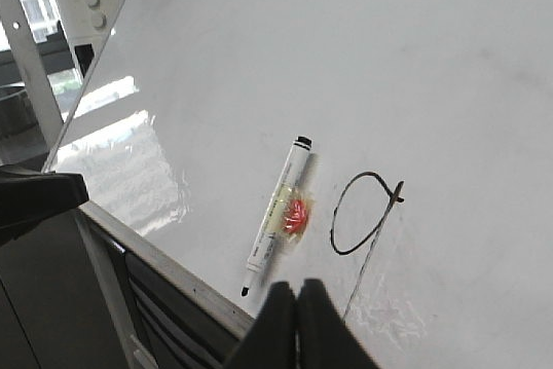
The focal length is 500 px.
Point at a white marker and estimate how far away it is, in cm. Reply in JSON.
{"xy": [295, 162], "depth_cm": 41.3}
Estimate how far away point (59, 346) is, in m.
1.139
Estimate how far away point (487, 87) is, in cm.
33.8
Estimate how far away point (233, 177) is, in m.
0.503
